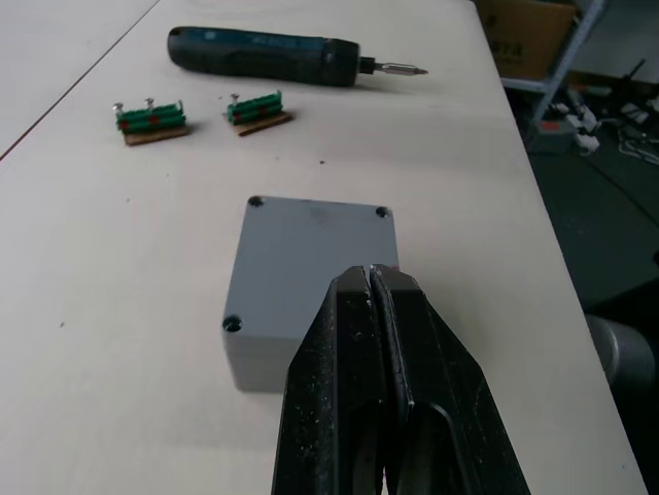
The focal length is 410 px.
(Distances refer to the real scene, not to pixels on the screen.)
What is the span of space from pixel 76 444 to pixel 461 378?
0.18m

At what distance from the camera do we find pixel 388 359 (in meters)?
0.07

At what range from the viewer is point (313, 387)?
61 mm

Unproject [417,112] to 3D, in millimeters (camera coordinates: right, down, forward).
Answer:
(77, -118, 358)

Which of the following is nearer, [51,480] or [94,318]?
[51,480]

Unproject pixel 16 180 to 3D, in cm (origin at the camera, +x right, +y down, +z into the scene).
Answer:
(-20.6, -4.3, 26.2)

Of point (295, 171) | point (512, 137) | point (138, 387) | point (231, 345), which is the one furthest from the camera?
point (512, 137)

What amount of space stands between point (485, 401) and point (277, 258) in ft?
0.40

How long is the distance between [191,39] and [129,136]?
0.371 feet

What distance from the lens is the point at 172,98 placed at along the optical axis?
33.7 cm

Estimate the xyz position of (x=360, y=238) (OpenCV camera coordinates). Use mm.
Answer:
(14, -4, 185)

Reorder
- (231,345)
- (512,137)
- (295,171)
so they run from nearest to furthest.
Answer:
1. (231,345)
2. (295,171)
3. (512,137)

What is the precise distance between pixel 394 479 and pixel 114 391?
0.17m

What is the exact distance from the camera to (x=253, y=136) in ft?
1.03

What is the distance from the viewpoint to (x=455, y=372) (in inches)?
2.49

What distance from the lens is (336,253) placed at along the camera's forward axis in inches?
7.00

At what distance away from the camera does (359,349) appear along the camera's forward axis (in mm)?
65

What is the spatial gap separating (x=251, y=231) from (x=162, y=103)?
212mm

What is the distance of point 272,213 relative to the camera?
0.624ft

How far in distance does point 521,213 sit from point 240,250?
0.695ft

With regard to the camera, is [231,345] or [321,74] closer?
[231,345]

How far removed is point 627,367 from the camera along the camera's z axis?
1.126 ft

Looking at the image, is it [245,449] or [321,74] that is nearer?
[245,449]
